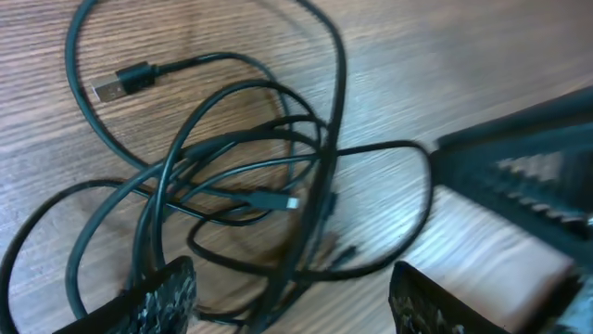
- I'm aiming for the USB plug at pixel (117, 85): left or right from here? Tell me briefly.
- The answer is left.
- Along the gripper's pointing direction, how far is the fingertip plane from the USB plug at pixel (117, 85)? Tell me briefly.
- Around 3.5 inches forward.
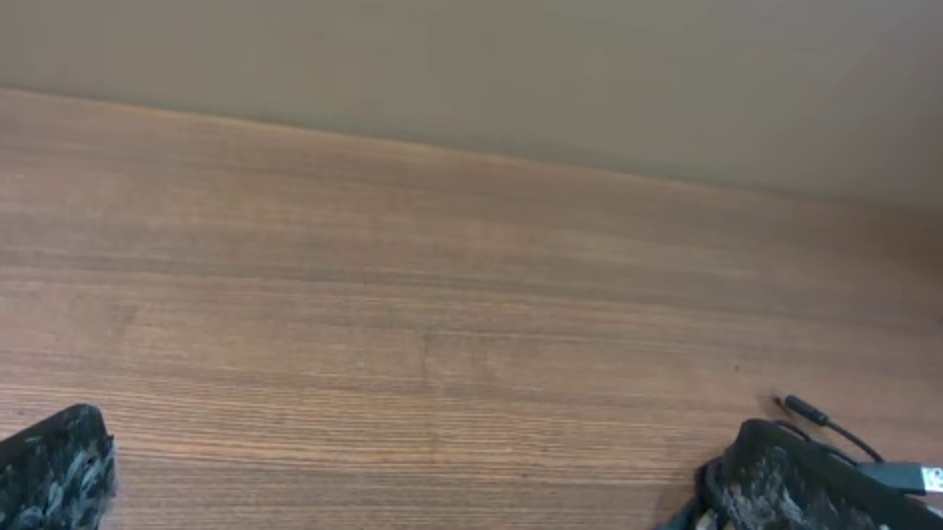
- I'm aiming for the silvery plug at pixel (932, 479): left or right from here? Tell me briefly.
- The answer is right.
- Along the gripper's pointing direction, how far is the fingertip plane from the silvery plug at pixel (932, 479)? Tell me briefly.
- Around 6.0 inches forward.
